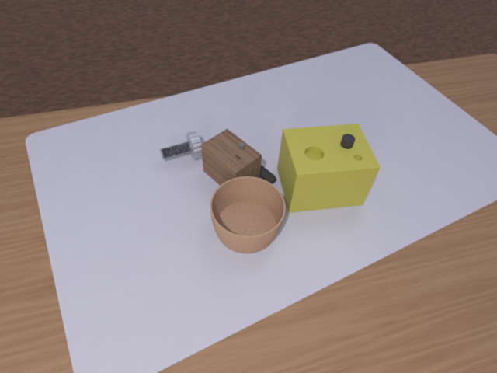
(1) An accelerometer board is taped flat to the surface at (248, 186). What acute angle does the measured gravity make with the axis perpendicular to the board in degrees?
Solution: 85
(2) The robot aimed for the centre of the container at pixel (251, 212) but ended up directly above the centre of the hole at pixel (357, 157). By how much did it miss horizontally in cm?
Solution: 14.1
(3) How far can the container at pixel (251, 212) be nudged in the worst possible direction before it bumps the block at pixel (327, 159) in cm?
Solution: 1.6
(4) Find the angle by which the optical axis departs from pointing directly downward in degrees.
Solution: 39
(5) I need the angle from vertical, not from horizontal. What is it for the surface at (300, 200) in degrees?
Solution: 0
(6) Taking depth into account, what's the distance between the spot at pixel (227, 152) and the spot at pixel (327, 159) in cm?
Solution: 12.5
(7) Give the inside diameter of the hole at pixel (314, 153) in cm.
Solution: 2.4
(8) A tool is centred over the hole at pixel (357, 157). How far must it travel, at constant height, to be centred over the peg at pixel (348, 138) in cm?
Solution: 2.4
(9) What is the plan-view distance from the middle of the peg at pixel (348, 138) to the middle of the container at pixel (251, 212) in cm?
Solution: 14.2
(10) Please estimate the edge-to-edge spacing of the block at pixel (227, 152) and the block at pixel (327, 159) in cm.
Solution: 2.9
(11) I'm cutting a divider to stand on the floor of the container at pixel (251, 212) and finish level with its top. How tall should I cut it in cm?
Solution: 4.2
